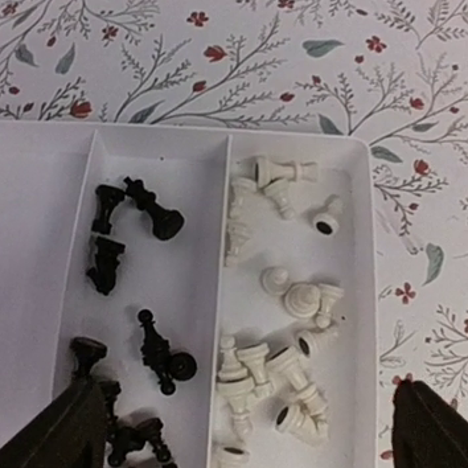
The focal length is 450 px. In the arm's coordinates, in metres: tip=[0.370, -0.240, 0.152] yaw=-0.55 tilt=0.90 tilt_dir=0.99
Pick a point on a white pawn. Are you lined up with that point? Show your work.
White pawn: pixel (325, 221)
Where the gripper would land if it went straight down: (238, 395)
Offset right in the image ≈ 0.050 m
Offset up in the image ≈ 0.099 m
Image right, in the arm's axes = (cos(yaw), sin(yaw)) = (cos(-0.55), sin(-0.55)) = (0.853, -0.523)
Image up, in the arm's axes = (-sin(yaw), cos(yaw)) = (0.523, 0.853)
Move = offset right × image right + offset up × image up = 0.050 × (0.853, -0.523) + 0.099 × (0.523, 0.853) = (0.094, 0.058) m
Goal = tip + move = (0.370, -0.240) + (0.094, 0.058) = (0.464, -0.182) m
Length of the move = √(0.094² + 0.058²) = 0.110 m
Lined up (within 0.02 m)? 0.110 ≥ 0.02, so no
